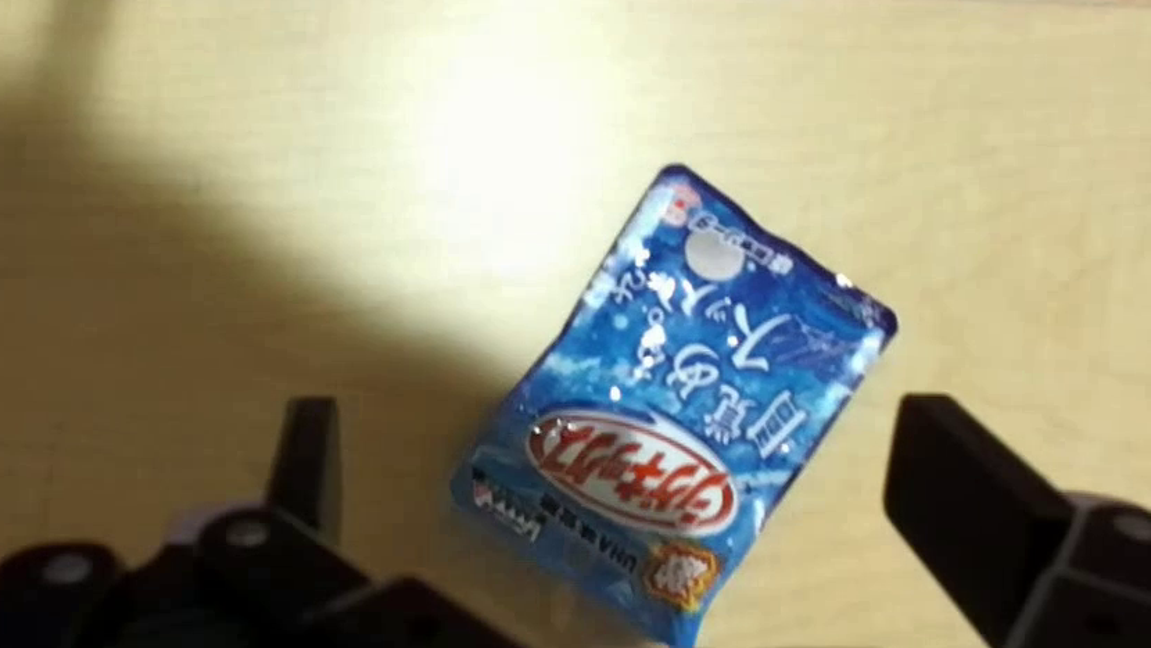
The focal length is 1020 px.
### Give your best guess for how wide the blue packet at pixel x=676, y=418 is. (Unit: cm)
8.6

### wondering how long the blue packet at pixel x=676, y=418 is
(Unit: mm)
122

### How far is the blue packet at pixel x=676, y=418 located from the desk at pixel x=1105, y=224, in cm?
14.9

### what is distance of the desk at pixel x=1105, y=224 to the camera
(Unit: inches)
12.4

